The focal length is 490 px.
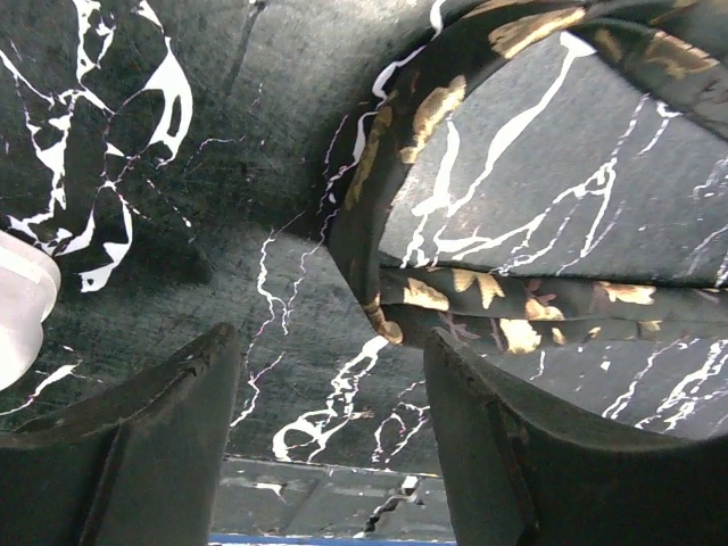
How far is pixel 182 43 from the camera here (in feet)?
0.397

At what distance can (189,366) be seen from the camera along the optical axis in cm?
10.4

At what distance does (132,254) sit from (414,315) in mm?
95

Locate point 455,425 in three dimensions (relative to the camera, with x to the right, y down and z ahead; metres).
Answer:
(0.020, 0.034, 0.109)

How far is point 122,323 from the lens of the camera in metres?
0.161

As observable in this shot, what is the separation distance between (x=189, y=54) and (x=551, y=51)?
0.105 meters

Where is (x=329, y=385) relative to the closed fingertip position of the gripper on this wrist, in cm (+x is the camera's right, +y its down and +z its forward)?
(-0.4, 2.8, 5.8)

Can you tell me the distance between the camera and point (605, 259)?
210 mm

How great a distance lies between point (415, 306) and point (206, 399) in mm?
86

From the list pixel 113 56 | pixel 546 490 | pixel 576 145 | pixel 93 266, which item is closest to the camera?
pixel 546 490

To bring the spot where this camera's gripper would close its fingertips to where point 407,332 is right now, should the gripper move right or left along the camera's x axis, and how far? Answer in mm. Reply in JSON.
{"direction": "right", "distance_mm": 25}

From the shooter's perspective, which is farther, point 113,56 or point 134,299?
point 134,299

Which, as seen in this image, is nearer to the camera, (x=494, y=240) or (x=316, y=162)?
(x=316, y=162)

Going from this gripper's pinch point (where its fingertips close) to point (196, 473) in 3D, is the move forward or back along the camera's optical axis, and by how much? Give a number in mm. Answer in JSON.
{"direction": "back", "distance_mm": 47}

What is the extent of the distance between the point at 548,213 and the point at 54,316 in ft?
0.577

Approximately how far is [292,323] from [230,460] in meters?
0.082

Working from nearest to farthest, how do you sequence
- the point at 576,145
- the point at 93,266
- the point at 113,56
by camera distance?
the point at 113,56
the point at 93,266
the point at 576,145

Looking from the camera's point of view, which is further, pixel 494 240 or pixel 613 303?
pixel 613 303

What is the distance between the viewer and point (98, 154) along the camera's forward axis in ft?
0.424

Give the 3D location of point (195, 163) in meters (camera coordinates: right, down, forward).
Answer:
(-0.048, -0.031, 0.139)

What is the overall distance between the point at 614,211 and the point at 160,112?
0.547 ft

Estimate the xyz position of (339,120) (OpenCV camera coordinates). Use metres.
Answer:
(-0.007, -0.045, 0.144)

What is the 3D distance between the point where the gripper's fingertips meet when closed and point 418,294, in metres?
0.041

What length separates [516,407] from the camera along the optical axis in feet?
0.277

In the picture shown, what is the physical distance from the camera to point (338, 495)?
0.847 feet

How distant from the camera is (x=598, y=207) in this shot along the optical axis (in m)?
0.192

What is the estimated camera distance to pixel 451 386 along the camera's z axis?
11.2 cm
